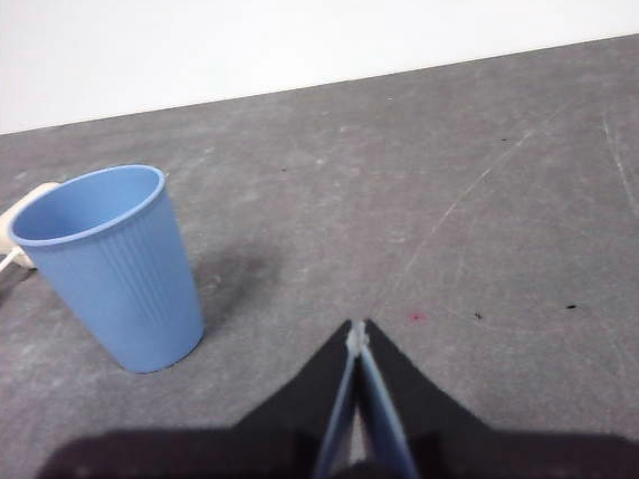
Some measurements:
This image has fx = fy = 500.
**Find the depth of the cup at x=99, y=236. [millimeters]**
242 millimeters.

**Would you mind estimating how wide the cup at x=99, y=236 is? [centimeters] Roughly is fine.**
7 centimeters.

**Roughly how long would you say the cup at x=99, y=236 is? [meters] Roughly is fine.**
0.12 meters.

